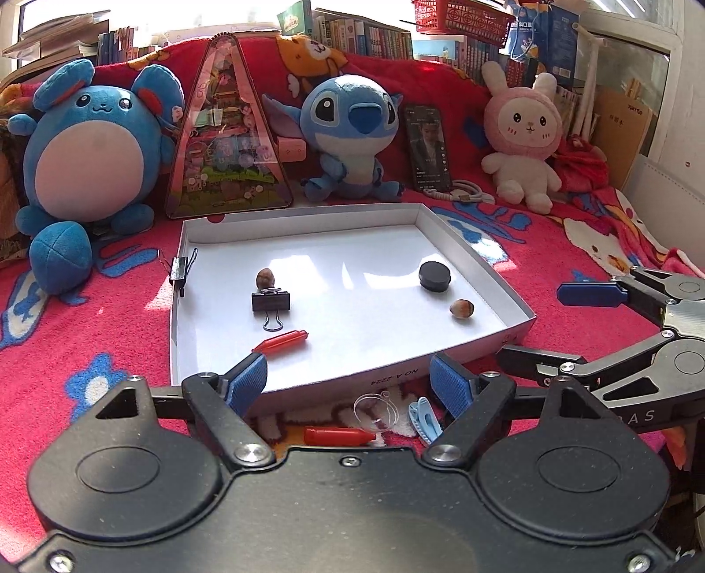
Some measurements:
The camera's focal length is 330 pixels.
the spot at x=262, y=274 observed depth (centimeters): 29.1
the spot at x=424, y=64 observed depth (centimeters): 50.1
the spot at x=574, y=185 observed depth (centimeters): 58.6
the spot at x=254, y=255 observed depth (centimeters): 33.9
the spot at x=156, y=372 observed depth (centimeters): 21.3
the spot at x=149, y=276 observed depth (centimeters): 29.4
